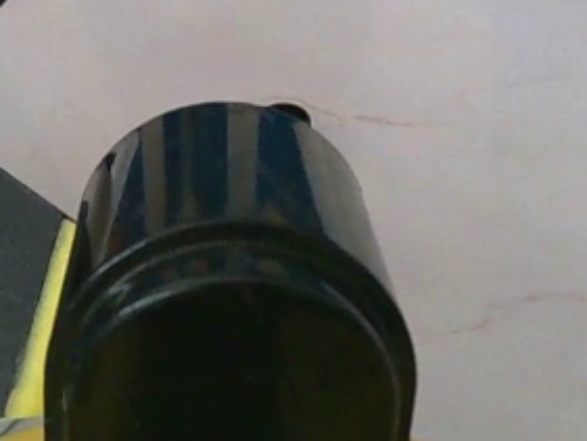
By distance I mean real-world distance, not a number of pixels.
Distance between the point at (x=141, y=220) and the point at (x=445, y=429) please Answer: roughly 0.23 m
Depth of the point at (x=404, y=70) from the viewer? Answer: roughly 0.40 m
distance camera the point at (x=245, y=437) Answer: roughly 0.07 m
